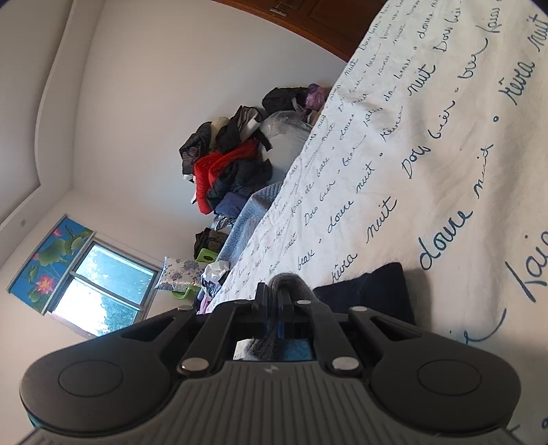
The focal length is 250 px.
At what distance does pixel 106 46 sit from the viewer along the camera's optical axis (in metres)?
1.65

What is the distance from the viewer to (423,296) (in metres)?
0.13

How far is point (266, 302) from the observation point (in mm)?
110

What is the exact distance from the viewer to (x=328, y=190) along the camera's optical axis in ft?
1.09

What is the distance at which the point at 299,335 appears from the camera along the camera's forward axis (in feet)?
0.30

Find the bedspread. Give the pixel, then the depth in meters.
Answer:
(427, 143), 0.165 meters

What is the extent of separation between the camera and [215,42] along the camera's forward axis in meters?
1.74

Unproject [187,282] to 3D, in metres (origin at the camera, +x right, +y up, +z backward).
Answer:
(-0.826, -0.522, -2.384)

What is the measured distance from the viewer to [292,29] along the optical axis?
1625mm

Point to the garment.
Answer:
(291,281)

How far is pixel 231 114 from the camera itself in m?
2.14

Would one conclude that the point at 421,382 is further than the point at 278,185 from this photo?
No

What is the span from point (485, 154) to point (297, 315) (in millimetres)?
142

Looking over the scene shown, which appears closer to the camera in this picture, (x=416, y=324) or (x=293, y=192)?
(x=416, y=324)

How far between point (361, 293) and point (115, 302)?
2715 millimetres

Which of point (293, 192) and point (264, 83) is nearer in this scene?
point (293, 192)

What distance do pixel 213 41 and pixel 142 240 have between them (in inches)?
91.41

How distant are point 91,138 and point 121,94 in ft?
2.27

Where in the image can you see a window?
(102, 291)

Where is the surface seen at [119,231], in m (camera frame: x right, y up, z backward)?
(-1.850, -0.033, -2.731)
